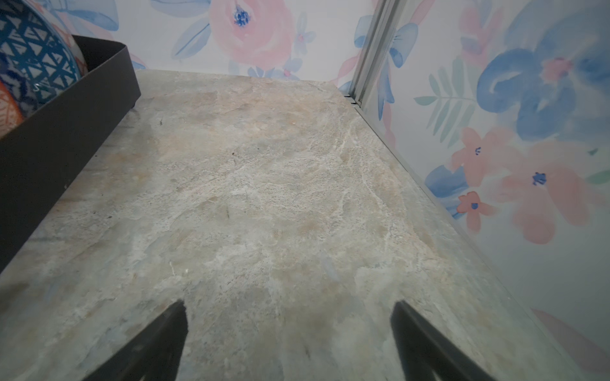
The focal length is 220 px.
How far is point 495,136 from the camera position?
0.915 feet

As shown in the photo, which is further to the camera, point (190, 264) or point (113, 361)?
point (190, 264)

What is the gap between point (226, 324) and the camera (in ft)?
0.46

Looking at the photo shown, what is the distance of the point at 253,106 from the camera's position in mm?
334

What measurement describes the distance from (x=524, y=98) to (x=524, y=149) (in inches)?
2.03

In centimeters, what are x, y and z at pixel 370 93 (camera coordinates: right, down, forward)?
(14.1, -19.8, 48.3)

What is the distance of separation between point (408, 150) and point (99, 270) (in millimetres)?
433

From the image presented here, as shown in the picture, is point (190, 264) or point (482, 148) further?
point (482, 148)

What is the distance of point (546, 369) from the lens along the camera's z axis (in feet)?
0.56

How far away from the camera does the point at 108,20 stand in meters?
0.31

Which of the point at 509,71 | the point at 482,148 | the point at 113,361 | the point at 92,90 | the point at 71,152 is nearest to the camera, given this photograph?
the point at 113,361

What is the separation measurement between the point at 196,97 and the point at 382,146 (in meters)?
0.29

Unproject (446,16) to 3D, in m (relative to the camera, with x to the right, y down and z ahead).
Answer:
(0.201, -0.233, 0.327)

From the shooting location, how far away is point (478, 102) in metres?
0.29

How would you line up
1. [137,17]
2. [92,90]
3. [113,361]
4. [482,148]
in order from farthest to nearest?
[137,17] > [482,148] > [92,90] > [113,361]

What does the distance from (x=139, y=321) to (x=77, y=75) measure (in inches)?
8.80

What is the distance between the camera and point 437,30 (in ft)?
1.11

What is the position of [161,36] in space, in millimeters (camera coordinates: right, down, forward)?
(-236, -237, 339)

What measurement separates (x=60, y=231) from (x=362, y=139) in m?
0.34

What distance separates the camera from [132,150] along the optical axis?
0.22 metres

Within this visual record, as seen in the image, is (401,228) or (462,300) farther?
(401,228)

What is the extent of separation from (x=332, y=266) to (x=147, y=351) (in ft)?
0.47

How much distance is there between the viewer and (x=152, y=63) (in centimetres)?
35.8
